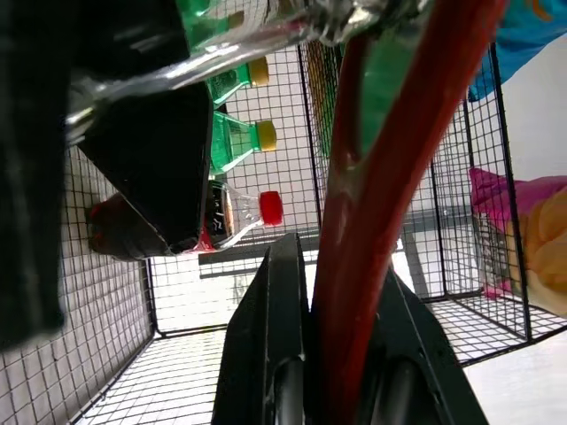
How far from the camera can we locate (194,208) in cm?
11.5

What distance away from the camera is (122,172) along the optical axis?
107 millimetres

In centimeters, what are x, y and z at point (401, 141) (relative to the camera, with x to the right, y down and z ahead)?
(1.7, -1.0, 4.9)

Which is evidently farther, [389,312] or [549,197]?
[549,197]

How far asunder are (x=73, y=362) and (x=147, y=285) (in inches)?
5.51

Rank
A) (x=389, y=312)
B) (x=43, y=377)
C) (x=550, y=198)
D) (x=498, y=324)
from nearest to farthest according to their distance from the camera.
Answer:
1. (x=389, y=312)
2. (x=43, y=377)
3. (x=550, y=198)
4. (x=498, y=324)

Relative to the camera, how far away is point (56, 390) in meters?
0.211

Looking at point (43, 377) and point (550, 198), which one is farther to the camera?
point (550, 198)

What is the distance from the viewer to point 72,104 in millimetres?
71

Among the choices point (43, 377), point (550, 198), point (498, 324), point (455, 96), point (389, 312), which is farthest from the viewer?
point (498, 324)

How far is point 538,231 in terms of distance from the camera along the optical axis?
261mm

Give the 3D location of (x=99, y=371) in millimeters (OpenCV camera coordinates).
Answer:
(-137, 120, 257)

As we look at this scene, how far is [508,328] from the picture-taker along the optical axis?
30.1cm

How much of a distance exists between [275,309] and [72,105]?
5.9cm

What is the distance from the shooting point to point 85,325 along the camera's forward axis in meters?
0.250

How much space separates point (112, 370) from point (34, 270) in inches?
11.02

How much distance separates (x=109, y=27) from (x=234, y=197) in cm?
22.3

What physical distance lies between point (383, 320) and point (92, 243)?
262 mm

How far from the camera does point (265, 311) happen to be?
0.068 m

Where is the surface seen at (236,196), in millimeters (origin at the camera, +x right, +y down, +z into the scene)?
(-37, -12, 288)

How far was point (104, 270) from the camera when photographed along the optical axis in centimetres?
28.7

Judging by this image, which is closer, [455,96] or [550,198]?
[455,96]

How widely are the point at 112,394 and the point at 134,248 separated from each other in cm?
11.5
